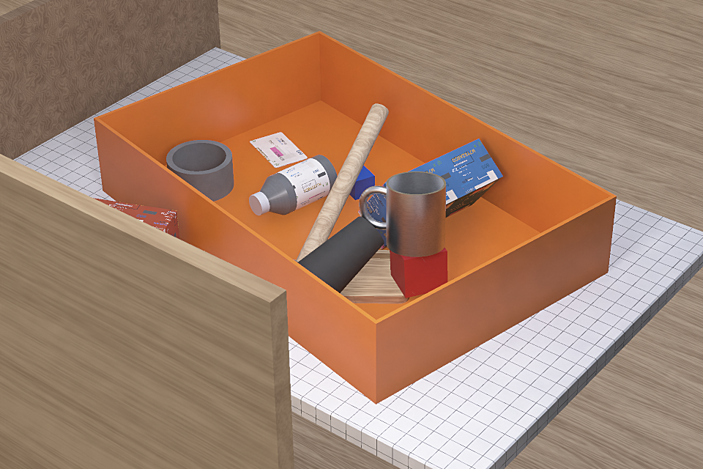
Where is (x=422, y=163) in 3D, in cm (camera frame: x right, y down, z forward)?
(10.4, -10.4, 215.8)

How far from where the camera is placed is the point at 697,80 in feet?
13.980

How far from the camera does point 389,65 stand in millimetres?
4355

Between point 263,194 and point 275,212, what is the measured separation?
0.107 ft

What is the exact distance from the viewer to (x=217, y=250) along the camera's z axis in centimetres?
189.9

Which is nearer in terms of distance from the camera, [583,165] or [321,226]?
[321,226]

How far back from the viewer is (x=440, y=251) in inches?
72.98

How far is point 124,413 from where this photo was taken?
136.8cm

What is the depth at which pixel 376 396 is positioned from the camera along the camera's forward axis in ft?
5.655

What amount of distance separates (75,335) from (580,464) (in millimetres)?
1806

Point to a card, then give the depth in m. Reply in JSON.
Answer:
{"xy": [278, 149], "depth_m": 2.190}

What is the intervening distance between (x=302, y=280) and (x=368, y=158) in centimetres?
45.3

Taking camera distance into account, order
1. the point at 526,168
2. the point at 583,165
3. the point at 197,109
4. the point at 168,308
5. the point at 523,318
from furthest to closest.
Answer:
the point at 583,165 > the point at 197,109 > the point at 526,168 > the point at 523,318 > the point at 168,308

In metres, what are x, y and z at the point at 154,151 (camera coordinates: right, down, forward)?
(-0.285, -0.120, 2.134)

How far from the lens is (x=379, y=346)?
1685 mm

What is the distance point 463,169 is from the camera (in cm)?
196.7

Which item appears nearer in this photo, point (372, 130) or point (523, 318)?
point (523, 318)

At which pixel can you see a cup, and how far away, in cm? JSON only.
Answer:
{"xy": [344, 253], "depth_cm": 181.9}

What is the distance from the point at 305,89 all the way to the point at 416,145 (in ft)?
0.739
